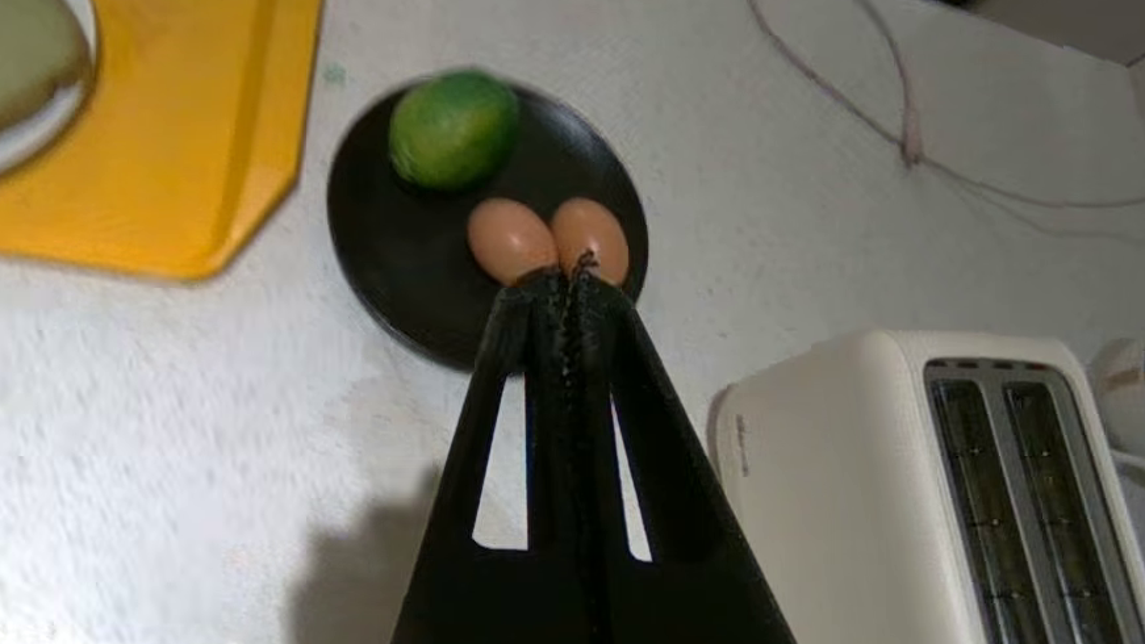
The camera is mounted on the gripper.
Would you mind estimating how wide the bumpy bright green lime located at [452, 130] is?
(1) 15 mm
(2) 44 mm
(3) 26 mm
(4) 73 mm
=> 4
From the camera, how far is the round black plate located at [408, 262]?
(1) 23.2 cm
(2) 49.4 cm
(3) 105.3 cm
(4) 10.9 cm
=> 2
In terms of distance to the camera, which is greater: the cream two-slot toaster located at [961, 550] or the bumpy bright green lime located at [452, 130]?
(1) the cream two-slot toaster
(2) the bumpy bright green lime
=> 2
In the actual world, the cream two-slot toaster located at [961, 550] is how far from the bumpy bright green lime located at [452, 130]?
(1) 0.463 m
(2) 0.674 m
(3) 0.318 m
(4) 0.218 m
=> 3
